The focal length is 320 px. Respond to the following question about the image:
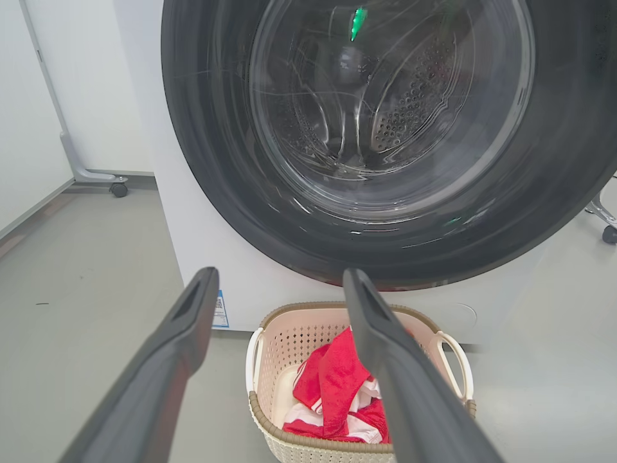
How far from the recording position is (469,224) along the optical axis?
41.3 centimetres

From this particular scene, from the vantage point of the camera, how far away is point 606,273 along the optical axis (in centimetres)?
84.5

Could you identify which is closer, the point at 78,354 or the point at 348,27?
the point at 348,27

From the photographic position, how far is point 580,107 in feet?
1.052

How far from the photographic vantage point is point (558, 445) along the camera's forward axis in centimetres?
48.8

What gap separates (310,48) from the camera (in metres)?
0.373

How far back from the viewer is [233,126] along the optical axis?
396 mm

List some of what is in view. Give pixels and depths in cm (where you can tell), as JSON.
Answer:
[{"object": "door", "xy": [569, 161]}, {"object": "basket", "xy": [293, 335], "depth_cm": 54.0}, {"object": "white washing machine", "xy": [196, 244], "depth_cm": 50.3}]

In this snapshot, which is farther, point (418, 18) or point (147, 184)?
point (147, 184)

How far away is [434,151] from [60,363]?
2.438 feet

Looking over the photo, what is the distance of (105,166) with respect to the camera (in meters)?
1.099

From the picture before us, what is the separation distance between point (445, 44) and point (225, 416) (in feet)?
1.976

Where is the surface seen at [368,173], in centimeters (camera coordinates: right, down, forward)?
(8.6, -8.3, 46.1)

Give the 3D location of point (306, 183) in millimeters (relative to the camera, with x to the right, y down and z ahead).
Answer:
(-3, -68, 458)

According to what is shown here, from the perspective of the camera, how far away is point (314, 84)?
402 millimetres

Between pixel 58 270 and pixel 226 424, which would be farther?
pixel 58 270

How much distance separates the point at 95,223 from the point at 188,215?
69.7cm

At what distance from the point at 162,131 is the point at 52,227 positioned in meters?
0.817
